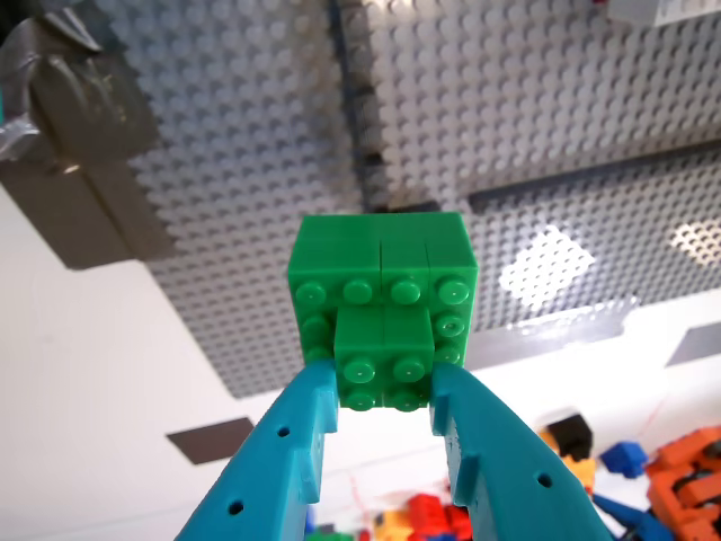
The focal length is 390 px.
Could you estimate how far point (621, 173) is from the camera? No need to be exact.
7 inches
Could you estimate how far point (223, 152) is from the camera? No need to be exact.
6 inches
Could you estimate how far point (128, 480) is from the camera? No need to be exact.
11 inches
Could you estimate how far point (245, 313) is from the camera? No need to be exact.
8 inches
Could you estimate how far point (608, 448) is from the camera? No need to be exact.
16 inches
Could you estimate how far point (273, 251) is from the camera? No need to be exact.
7 inches
